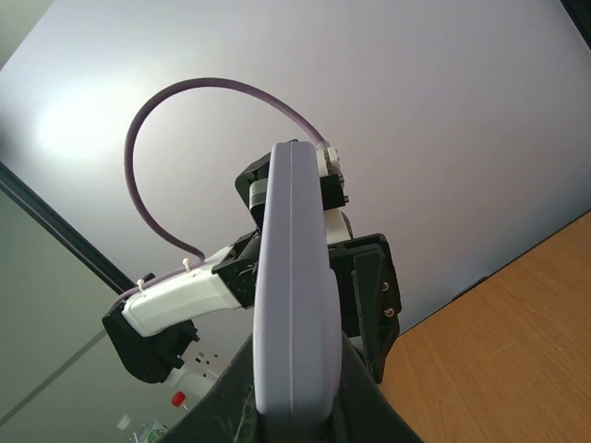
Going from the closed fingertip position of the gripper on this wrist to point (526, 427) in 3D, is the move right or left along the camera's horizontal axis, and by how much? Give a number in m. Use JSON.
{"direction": "right", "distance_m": 0.291}

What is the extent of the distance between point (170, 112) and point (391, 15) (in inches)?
17.32

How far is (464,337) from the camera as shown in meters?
0.633

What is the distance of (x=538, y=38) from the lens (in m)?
0.634

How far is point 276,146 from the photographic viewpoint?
0.351 ft

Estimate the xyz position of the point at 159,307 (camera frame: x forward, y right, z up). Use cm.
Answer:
(43.7, -16.5, -10.7)

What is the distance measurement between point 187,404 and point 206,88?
0.738 m

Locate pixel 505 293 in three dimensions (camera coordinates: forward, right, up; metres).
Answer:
(0.643, 0.378, -0.133)

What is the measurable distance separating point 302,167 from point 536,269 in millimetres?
697

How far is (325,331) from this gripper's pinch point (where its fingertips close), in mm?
36

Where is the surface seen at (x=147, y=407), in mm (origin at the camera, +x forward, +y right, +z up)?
(1056, -437, -554)

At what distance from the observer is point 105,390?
1.047 metres

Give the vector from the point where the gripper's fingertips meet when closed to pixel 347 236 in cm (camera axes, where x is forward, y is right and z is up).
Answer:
(20.5, 4.2, 1.8)

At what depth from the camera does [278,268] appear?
0.072 metres

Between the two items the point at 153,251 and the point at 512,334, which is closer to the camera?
the point at 512,334

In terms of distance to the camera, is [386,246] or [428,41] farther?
[428,41]

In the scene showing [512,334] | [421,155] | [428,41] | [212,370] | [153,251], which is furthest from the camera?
[153,251]

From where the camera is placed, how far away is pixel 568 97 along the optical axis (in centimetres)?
66.3

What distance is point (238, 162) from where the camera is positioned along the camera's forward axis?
0.716m

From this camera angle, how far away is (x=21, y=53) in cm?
66.7

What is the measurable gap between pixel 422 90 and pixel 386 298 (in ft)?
1.774

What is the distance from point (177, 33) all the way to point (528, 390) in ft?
2.599

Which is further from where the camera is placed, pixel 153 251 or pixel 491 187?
pixel 153 251

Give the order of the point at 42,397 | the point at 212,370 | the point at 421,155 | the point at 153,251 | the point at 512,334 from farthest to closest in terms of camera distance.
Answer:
1. the point at 42,397
2. the point at 153,251
3. the point at 421,155
4. the point at 512,334
5. the point at 212,370

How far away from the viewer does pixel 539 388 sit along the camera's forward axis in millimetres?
478

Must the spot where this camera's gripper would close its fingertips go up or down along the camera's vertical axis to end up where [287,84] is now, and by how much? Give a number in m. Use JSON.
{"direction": "up", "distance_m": 0.284}

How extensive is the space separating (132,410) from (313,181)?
4.035 ft
